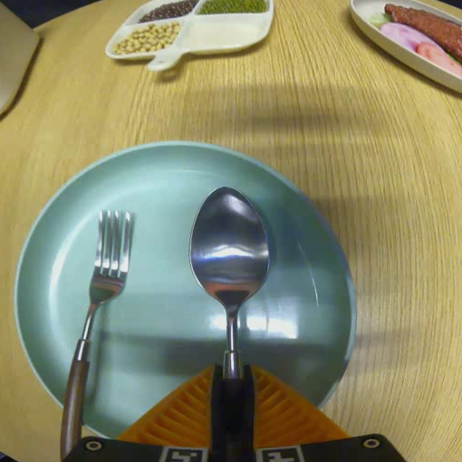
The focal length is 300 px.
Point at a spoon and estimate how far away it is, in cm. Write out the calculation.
Pixel: (228, 235)
Edges: (200, 283), (263, 283)
Span in pixels = 263 − 200 = 63 px
Physical span ≈ 3.2 cm
Depth = focal length × physical span ÷ span in pixels = 300 × 3.2 ÷ 63 = 15.2 cm
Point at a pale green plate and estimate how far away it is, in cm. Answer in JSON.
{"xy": [159, 325], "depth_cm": 18.0}
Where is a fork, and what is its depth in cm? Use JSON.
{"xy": [115, 221], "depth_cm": 18.6}
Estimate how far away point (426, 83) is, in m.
0.179
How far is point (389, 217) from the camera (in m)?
0.176
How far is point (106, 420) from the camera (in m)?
0.155
